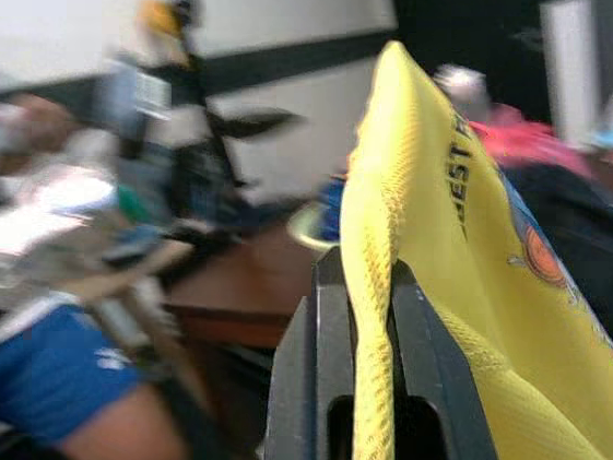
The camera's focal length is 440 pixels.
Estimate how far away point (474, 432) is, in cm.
6.2
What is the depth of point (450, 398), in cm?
6.5
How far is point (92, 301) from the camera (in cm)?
86.2
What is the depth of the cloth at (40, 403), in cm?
64.5
